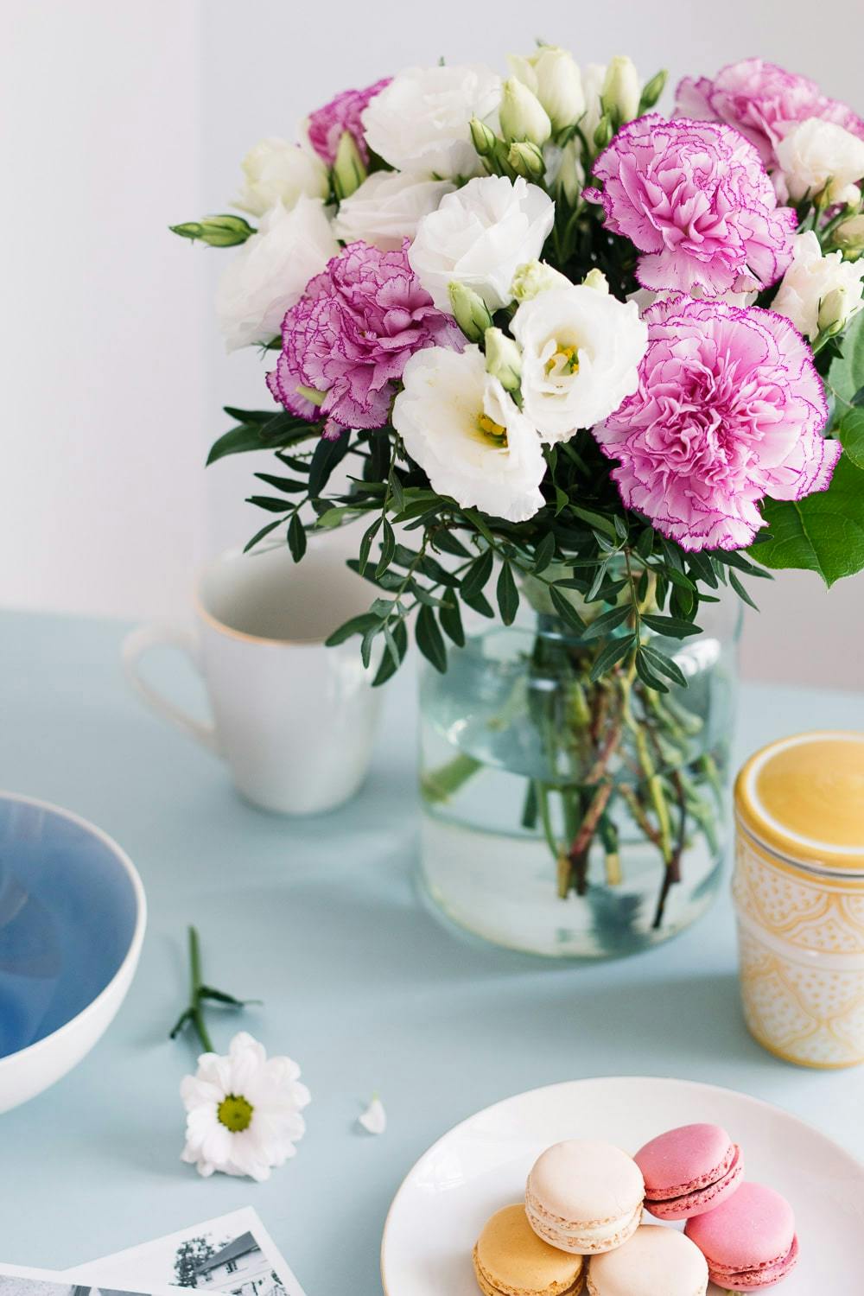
I'd like the real length of the white lisianthus flower at pixel <469, 435>, please.
7.0 centimetres

What's farther from the viewpoint: the pink macaron at pixel <689, 1171> or the white ceramic mug at pixel <276, 676>?
the white ceramic mug

Quick check: width of the glass vase at pixel <576, 787>?
16.5 centimetres

Is the pink carnation at pixel <719, 422>'s width under 20 centimetres? Write 1 for yes and 0 for no.
1

Check whether the width of the white ceramic mug at pixel <276, 676> is under 21 centimetres. Write 1 for yes and 0 for no.
1

For a two-finger grasp, how wide is the cream macaron at pixel <584, 1197>?
4.2 centimetres

For a two-finger grasp, how wide is the pink macaron at pixel <689, 1171>?
3.8 centimetres

